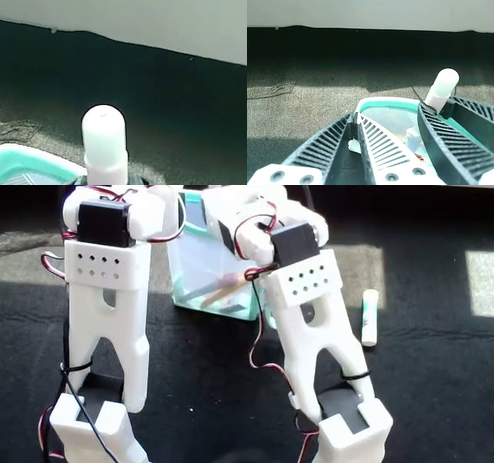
Prompt: The surface at x=170, y=172 farther than the white capped pen at x=104, y=150 by? Roughly is fine.
Response: about 21 centimetres

Prompt: Roughly how much farther back than the surface at x=227, y=124 is the surface at x=50, y=82? Roughly is fine.
Response: about 6 centimetres

Prompt: What's the range from the camera to the surface at x=185, y=70? Roughly is fine.
Response: about 41 centimetres

Prompt: Find the distance between the surface at x=180, y=65 and the camera. Roughly is fine.
Response: about 41 centimetres

Prompt: So how far away from us is the surface at x=161, y=78 in this picture? Roughly is fine.
Response: about 40 centimetres

Prompt: The surface at x=105, y=40 is how far from the camera? Roughly is fine.
Response: about 45 centimetres

